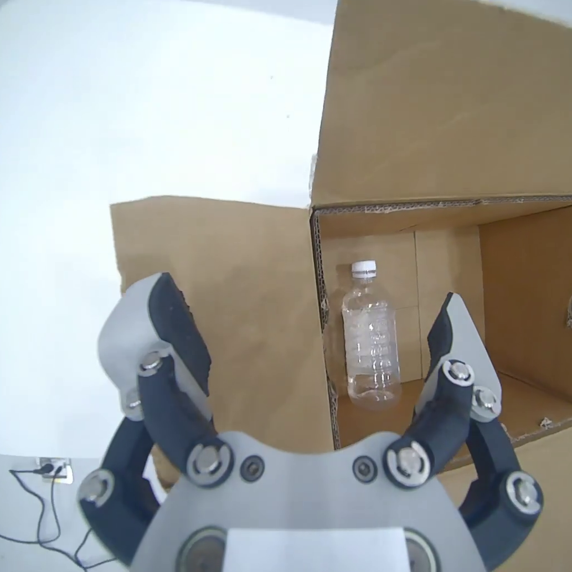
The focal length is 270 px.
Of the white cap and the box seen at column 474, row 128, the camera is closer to the box.
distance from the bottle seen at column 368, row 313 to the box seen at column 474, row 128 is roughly 21.5 centimeters
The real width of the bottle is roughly 6.4 centimeters.
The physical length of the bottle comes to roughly 18.1 centimeters.
